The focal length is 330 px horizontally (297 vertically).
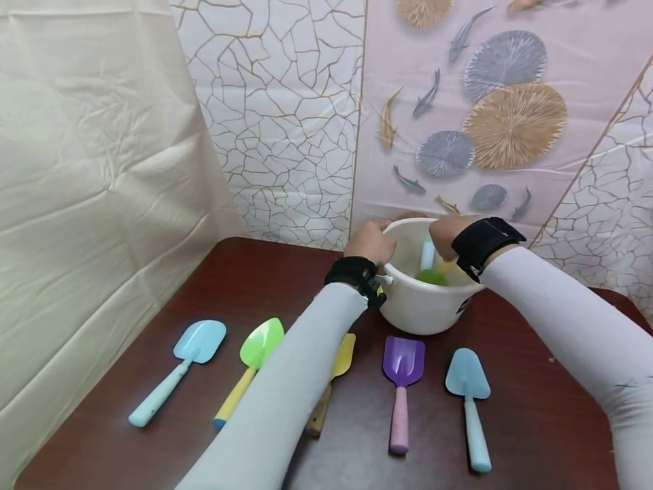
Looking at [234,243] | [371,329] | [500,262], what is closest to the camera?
[500,262]

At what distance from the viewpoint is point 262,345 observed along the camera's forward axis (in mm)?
588

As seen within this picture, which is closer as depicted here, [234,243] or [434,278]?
[434,278]

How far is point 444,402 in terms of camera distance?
1.699 ft

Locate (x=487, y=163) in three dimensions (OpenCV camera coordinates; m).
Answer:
(0.280, -0.158, 0.549)

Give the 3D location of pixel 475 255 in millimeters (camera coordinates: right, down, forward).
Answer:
(185, 15, 394)

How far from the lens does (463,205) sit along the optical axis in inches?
24.61

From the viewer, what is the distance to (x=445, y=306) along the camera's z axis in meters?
0.55

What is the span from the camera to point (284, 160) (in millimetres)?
653

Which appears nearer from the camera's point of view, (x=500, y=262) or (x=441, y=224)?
(x=500, y=262)

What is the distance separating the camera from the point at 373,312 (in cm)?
62.0

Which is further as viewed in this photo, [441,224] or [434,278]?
[434,278]

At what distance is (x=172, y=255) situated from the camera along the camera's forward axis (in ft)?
2.27

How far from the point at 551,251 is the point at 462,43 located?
484 mm

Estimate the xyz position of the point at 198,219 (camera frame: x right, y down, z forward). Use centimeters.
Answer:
(-27.4, -6.1, 73.6)

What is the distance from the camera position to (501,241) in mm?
380

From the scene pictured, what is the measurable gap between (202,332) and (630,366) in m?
0.59

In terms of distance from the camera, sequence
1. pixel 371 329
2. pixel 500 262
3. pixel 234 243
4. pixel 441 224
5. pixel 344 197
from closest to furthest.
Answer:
pixel 500 262 → pixel 441 224 → pixel 371 329 → pixel 344 197 → pixel 234 243

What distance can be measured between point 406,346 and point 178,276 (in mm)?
496

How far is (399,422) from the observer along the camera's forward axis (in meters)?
0.47

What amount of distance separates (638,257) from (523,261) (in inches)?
21.47

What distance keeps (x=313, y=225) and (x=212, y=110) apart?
332 millimetres

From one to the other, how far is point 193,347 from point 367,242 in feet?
1.18
